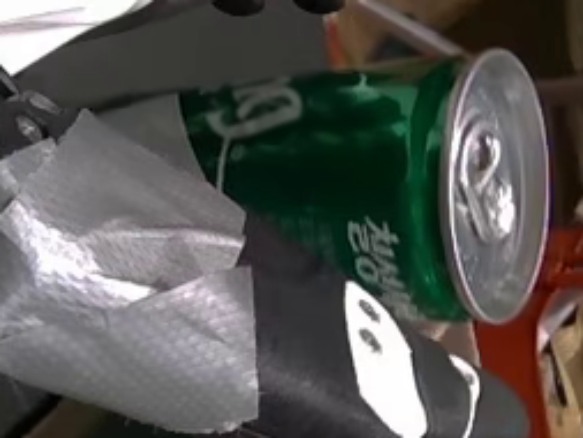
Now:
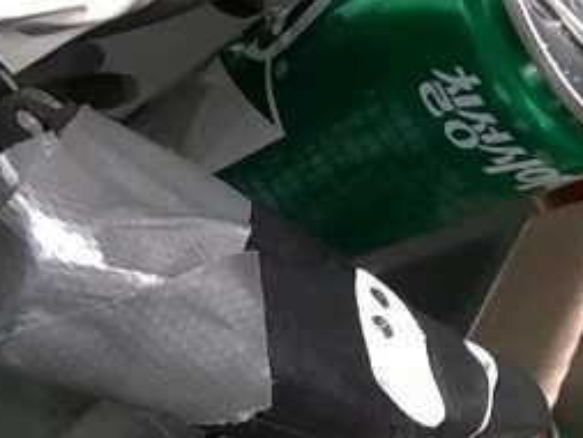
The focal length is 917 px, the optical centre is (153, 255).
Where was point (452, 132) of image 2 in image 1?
[361, 266]
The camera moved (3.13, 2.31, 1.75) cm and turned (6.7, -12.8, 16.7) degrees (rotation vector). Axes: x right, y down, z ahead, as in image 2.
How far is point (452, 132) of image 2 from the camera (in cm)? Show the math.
Match in image 1: (361, 266)
Lens distortion: small
With the camera's turn undone = (361, 266) rotated by (-6.7, 12.8, -16.7) degrees = (601, 281)
Shift in x = 601 - 452 = 149 px
Pixels from centre = 601 - 153 = 448 px
Depth = (focal length × move right - pixels from centre × move ahead) / shift = (917 × 3.13 - 448 × 1.75) / 149 = (2870.21 - 784) / 149 = 2086.21 / 149 = 14.0 cm
